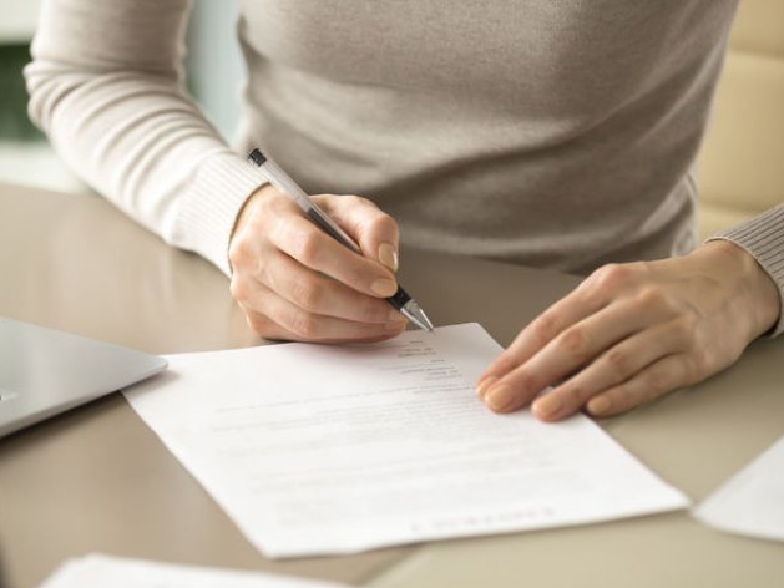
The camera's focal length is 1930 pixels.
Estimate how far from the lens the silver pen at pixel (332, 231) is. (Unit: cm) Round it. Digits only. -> 110
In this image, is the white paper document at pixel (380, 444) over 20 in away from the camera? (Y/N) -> Y.
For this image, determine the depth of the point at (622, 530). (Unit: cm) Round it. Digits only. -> 88
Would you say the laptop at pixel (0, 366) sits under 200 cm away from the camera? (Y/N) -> Y.
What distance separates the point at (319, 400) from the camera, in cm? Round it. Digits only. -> 99
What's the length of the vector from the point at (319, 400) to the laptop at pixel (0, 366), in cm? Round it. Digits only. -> 17
